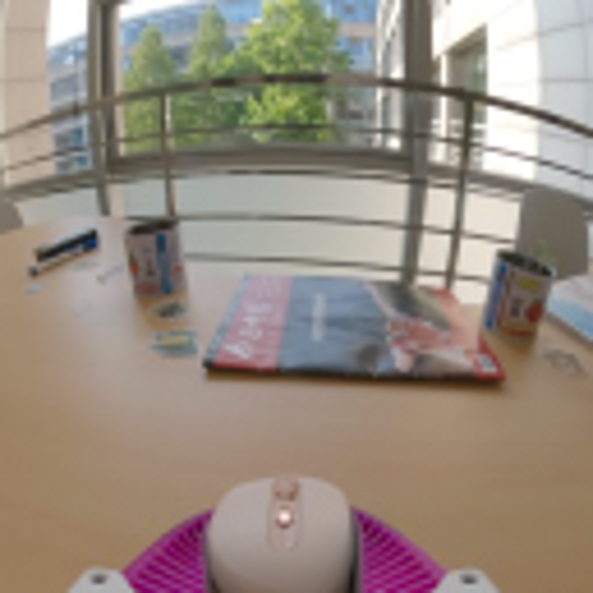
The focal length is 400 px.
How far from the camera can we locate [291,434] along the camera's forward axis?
11.12 inches

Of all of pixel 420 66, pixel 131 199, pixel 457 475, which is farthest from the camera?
pixel 131 199

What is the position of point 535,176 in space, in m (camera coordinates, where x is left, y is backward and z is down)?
(-1.129, -1.610, -0.621)

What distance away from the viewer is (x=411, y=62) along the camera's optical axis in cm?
145.2

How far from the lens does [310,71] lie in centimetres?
154.7

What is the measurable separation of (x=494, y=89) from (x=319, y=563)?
1.977m

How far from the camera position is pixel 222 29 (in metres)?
1.505

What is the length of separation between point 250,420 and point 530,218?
129.5cm

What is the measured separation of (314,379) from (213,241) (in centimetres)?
166.4

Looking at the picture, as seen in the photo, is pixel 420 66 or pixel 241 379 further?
pixel 420 66

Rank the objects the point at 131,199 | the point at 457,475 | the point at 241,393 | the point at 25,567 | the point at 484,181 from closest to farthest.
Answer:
1. the point at 25,567
2. the point at 457,475
3. the point at 241,393
4. the point at 484,181
5. the point at 131,199

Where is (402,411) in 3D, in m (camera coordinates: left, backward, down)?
(-0.086, -0.306, 0.089)

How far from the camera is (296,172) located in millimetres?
1730

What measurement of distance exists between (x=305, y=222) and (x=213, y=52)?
3.052 feet

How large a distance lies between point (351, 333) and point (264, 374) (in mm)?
103

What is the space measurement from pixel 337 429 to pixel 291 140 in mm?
1647

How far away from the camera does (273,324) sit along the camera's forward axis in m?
0.414

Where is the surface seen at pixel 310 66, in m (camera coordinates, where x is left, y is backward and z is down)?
(-0.068, -1.540, -1.013)

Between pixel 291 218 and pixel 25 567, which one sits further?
pixel 291 218

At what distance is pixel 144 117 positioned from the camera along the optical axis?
5.794ft

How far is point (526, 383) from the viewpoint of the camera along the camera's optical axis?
33.8cm

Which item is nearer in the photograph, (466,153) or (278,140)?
(466,153)

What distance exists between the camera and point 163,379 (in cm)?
34.2
